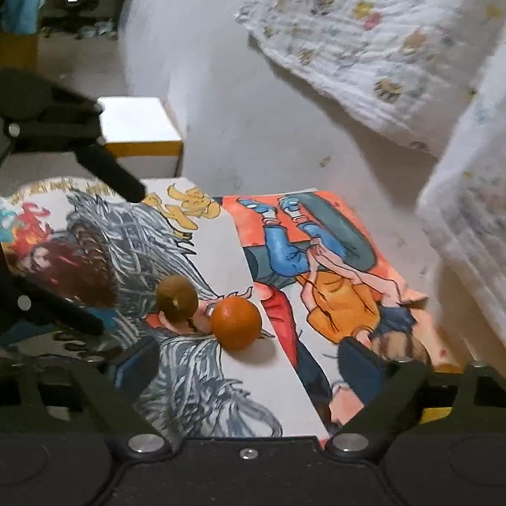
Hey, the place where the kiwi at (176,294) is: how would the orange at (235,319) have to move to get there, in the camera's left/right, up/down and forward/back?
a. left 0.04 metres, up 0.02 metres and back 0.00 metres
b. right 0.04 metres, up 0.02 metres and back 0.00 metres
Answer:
a
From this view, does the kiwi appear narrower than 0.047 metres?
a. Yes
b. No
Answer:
a
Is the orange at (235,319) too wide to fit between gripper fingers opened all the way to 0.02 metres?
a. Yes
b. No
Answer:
a
